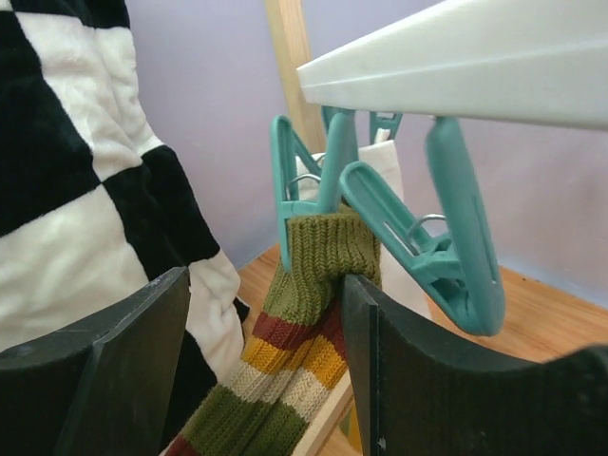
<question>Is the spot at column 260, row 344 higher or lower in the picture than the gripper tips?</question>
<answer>lower</answer>
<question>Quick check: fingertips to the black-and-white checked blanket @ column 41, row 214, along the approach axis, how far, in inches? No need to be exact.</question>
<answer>5 in</answer>
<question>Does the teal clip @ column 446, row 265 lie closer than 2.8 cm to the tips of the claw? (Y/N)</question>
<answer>N</answer>
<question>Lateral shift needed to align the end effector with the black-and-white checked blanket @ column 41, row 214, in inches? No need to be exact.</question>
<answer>left 7 in</answer>
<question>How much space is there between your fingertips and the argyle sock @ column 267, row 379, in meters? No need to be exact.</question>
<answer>0.03 m</answer>
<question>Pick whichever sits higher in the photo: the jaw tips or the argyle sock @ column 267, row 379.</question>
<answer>the jaw tips</answer>
